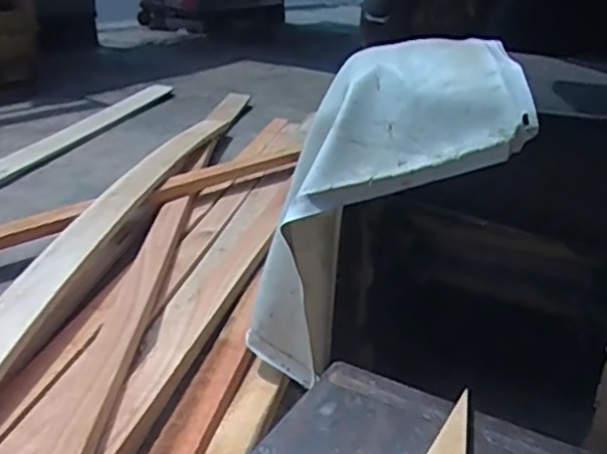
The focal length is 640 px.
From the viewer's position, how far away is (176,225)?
4.890 feet

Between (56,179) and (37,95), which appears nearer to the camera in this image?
(56,179)

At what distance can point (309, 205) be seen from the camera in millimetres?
722

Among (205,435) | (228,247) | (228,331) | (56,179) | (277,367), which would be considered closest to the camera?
(205,435)

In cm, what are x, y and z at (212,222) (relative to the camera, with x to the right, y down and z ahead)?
(-21.8, -1.1, 154.4)

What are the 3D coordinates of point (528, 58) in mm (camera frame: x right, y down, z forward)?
(253, -189, 724)

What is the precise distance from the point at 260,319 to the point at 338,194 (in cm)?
33.1

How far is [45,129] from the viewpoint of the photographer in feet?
6.84

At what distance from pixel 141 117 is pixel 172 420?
65.10 inches

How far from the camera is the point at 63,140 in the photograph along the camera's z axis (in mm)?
2027

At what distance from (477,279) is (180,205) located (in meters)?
0.83

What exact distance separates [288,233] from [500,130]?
10.29 inches

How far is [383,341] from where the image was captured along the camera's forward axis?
1.06 meters

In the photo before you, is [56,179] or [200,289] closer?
[200,289]

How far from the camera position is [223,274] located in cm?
127.2

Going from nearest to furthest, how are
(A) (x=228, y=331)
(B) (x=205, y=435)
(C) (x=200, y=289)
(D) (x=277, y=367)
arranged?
(B) (x=205, y=435) < (D) (x=277, y=367) < (A) (x=228, y=331) < (C) (x=200, y=289)

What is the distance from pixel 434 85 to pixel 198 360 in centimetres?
58.1

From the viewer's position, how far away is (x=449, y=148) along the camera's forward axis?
71.2cm

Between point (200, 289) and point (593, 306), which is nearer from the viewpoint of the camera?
point (593, 306)

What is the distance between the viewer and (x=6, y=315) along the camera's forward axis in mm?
1016

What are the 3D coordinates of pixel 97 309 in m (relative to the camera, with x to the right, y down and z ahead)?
(-0.367, 0.148, 1.148)

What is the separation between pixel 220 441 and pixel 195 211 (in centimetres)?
81.3

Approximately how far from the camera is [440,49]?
75.3 centimetres
